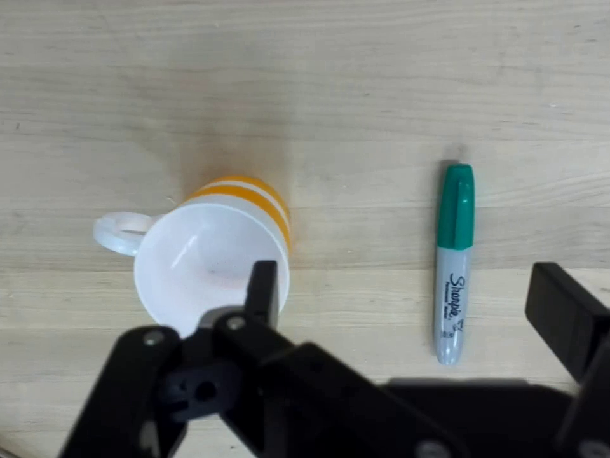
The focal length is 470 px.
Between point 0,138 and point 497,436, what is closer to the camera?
point 497,436

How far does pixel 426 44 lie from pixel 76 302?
0.913 ft

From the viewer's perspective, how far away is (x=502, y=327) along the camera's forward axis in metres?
0.323

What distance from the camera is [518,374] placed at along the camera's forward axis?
0.334 meters

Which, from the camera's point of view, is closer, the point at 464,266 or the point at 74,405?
the point at 464,266

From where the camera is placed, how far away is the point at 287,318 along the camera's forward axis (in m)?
0.323

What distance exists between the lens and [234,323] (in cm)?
11.4

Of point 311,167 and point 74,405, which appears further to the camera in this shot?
point 74,405

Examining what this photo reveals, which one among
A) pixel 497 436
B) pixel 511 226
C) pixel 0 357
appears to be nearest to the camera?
pixel 497 436

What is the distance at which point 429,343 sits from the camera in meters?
0.328

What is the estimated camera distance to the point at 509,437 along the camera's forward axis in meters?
0.081

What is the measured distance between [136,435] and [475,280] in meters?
0.273

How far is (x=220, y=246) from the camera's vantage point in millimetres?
294

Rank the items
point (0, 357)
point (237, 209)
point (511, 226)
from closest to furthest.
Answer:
point (237, 209) → point (511, 226) → point (0, 357)

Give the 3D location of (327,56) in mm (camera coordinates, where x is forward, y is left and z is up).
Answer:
(270, -13, 100)

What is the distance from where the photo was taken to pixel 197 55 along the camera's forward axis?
10.63 inches

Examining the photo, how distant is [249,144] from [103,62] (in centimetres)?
9.4

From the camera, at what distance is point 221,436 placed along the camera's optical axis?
35.3 cm

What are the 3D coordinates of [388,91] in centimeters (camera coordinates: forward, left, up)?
(27.5, -5.0, 8.1)

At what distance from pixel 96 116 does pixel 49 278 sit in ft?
0.379

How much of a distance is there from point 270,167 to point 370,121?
0.220ft

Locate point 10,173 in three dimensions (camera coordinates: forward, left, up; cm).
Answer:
(29.3, 18.2, 3.4)

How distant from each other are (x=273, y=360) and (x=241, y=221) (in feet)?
0.412
